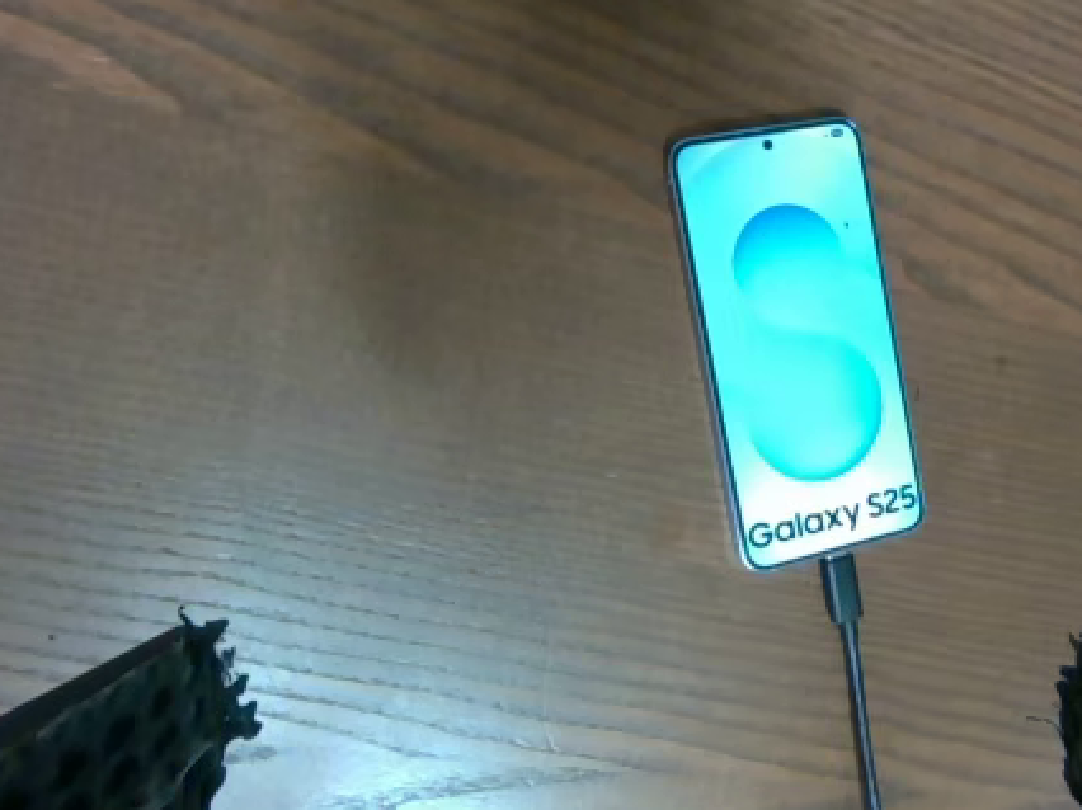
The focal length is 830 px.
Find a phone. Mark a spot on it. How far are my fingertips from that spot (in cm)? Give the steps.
Where the fingertips would meet: pixel (621, 684), depth ~ 9.5 cm
Phone: pixel (770, 184), depth ~ 27.4 cm
Ahead = object depth - fingertip depth = 27.4 - 9.5 = 17.9 cm
Right of the fingertips ~ 4.8 cm
Down from the fingertips ~ -10.3 cm
Straight-line distance = sqrt(ahead**2 + right**2 + down**2) = sqrt(17.9**2 + 4.8**2 + (-10.3)**2) = 21.2 cm
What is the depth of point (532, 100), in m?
0.262
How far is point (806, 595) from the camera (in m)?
0.289
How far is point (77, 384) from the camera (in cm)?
23.2
